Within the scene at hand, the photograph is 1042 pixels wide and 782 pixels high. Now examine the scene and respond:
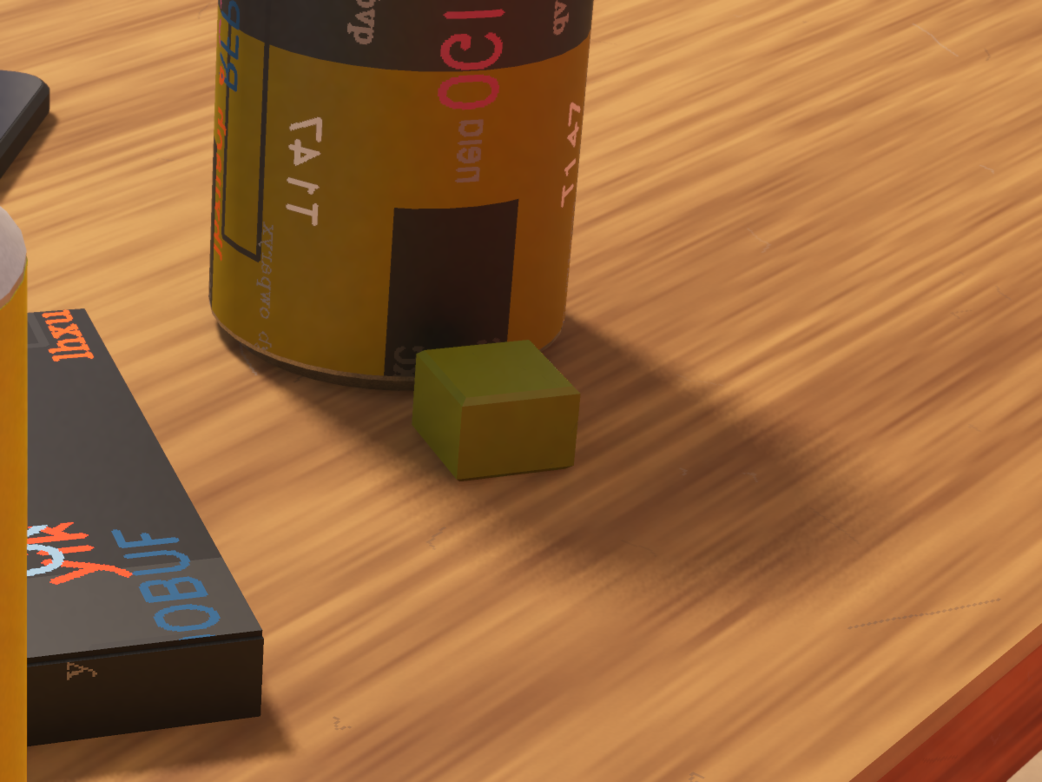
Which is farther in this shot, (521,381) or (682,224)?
(682,224)

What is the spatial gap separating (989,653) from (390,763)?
0.111 m

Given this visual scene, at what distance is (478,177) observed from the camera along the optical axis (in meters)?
0.533

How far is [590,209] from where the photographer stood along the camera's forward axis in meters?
0.650

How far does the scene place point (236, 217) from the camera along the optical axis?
0.549m

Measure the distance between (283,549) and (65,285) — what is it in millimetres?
122

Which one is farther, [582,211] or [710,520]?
[582,211]

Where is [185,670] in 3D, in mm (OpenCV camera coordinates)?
(-52, 43, 431)

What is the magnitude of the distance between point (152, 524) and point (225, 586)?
24 millimetres

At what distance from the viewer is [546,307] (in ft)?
1.840

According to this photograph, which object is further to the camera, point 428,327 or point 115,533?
point 428,327

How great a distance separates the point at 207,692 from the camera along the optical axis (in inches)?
17.09

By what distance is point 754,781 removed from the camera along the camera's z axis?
43.4cm

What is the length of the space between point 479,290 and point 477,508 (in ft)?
0.176

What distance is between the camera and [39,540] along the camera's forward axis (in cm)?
45.5

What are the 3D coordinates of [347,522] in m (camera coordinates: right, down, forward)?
(-0.031, 0.024, 0.501)

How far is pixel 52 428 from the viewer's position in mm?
492
